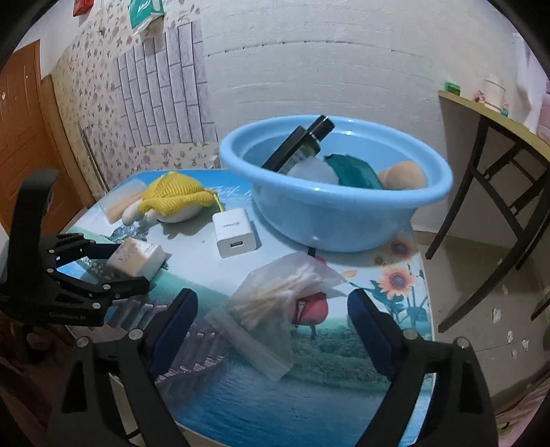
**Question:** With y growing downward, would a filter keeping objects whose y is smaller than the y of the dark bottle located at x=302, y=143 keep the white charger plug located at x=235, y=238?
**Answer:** no

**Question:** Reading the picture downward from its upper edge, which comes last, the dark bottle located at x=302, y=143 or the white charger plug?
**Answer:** the white charger plug

